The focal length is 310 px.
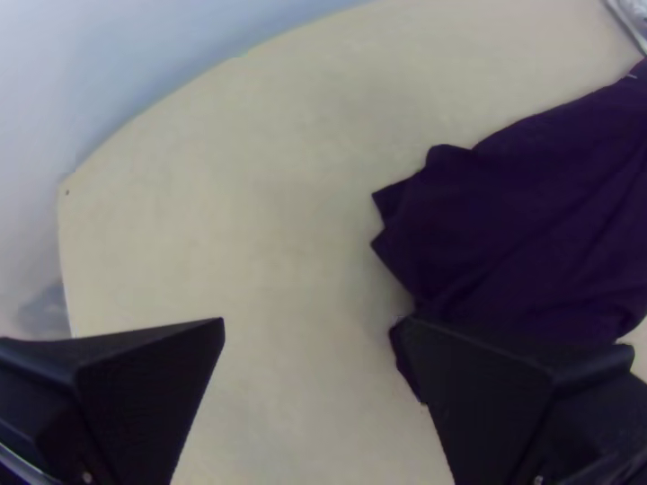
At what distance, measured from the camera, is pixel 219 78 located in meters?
0.29

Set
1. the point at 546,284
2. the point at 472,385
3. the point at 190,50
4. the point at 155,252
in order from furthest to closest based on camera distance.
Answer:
the point at 190,50
the point at 155,252
the point at 546,284
the point at 472,385

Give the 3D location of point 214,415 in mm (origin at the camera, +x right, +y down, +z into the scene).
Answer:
(-82, 132, 199)

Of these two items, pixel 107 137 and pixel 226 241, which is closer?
pixel 226 241

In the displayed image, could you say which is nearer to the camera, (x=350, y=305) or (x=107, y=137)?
(x=350, y=305)

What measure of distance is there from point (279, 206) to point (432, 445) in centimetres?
21.0

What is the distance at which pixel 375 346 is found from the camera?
19.7 centimetres

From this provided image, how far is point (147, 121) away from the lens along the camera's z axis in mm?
292

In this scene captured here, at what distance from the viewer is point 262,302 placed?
0.712ft

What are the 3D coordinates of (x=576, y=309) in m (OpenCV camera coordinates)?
(0.178, 0.045, 0.160)

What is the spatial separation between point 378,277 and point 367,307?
22mm

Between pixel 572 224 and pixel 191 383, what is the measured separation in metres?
0.24

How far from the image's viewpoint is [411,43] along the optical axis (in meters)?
0.27

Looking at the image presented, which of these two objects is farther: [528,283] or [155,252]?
[155,252]

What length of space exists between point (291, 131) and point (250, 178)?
0.05 meters

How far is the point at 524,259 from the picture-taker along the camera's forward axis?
164mm

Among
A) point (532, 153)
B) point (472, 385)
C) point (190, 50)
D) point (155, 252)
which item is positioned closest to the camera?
point (472, 385)

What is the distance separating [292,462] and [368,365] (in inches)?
3.63

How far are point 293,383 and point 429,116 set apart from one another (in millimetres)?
236

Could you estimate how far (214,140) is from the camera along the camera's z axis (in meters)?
0.27

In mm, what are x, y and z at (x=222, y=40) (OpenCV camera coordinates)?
(-116, -239, 295)

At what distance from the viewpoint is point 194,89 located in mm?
292

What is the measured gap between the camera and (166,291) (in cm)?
23.2
